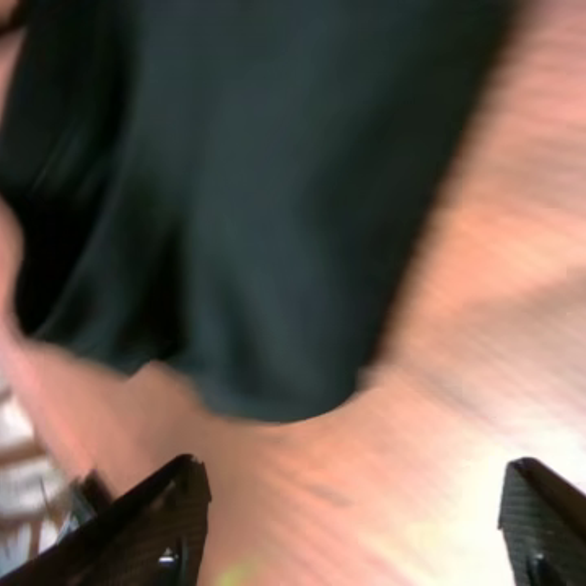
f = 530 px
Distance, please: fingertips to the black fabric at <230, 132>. 108 mm
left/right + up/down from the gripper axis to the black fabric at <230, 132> 37 mm to the left; 49 mm up
